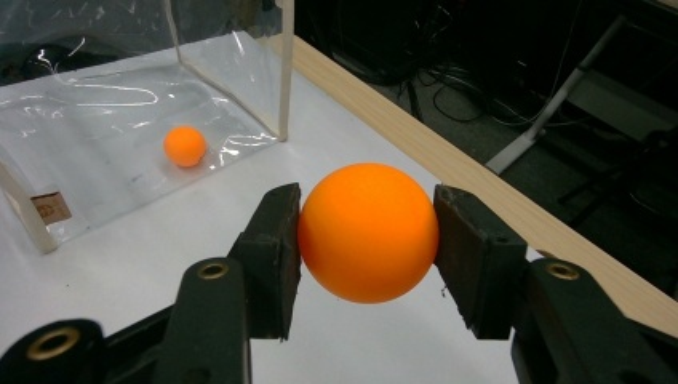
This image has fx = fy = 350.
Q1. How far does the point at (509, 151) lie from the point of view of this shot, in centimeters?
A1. 145.6 cm.

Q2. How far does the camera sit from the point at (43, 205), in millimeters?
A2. 254 mm.

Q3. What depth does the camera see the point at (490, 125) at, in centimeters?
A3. 160.4 cm.

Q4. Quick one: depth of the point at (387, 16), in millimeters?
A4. 1504 mm.

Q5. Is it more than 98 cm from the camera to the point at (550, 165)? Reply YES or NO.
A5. YES.

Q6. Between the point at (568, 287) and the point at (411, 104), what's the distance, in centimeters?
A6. 162.4 cm.

